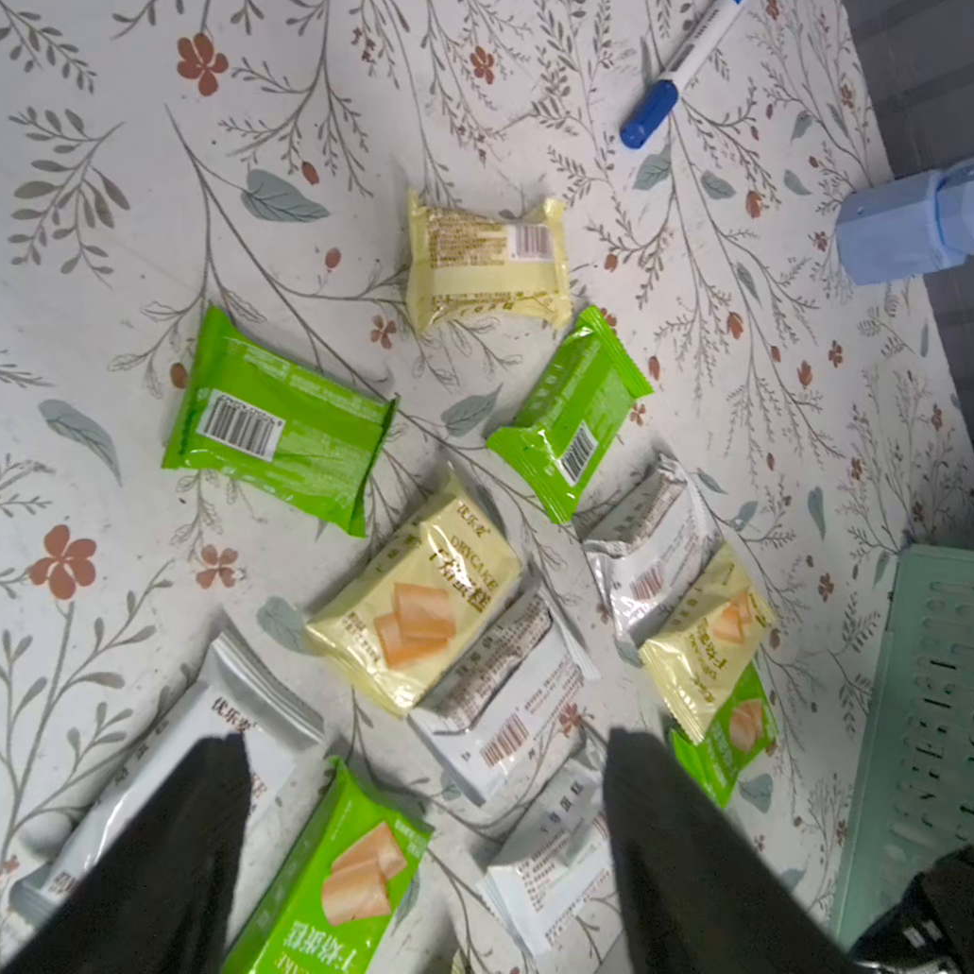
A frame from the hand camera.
Q1. left/right + up/down from the tool axis to the green packet @ [347, 871]
I need it in millimeters. No need to be exact. Digits only. Use signs: + is right and up.
A1. (-24, -149)

